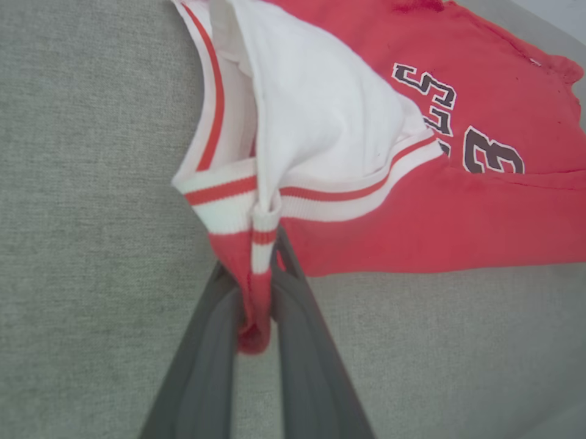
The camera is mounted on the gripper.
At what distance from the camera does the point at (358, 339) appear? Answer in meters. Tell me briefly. The point at (358, 339) sits 0.186 m from the camera.
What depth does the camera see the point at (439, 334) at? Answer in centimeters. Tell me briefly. The distance between the lens and the point at (439, 334) is 21.6 cm.
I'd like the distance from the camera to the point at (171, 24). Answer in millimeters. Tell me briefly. The point at (171, 24) is at a depth of 165 mm.
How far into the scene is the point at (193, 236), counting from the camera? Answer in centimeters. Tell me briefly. The distance from the camera to the point at (193, 236) is 15.0 cm.
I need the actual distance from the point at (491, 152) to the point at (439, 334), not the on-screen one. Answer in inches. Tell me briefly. As the crow flies, the point at (491, 152) to the point at (439, 334) is 6.3 in.
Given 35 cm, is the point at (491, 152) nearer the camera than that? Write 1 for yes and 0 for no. 1
